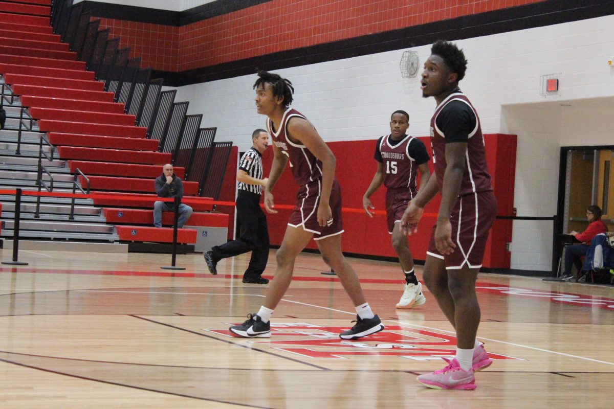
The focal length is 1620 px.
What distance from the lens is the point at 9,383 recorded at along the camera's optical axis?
24.2ft

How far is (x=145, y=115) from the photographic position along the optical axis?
1467 inches

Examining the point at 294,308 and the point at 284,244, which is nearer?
the point at 284,244

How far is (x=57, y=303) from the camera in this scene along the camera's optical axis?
44.3ft

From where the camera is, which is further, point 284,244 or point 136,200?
point 136,200

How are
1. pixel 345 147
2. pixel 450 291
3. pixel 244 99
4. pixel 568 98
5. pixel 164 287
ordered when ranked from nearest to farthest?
1. pixel 450 291
2. pixel 164 287
3. pixel 568 98
4. pixel 345 147
5. pixel 244 99

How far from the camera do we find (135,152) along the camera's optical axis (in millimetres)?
33634

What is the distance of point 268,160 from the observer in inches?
1476

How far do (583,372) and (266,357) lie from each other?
1859 millimetres

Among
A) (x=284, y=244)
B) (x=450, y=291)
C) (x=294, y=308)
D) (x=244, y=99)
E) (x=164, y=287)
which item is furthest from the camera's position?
(x=244, y=99)

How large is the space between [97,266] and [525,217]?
802 centimetres

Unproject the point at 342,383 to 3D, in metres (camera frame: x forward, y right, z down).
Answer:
(8.14, 0.18, 0.90)

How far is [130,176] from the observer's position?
1299 inches

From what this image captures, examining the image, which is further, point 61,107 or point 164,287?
point 61,107

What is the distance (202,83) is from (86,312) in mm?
29336

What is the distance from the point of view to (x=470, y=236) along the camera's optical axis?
8.12 m

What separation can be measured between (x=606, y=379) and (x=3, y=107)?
26.2 metres

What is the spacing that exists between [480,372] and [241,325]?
240 centimetres

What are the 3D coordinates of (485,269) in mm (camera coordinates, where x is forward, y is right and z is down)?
(27350, 3012, 1093)

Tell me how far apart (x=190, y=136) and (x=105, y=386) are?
94.0 ft

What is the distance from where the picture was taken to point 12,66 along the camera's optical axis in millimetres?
37062

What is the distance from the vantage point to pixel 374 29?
103ft

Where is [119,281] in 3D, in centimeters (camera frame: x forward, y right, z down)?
(1794, -208, 86)
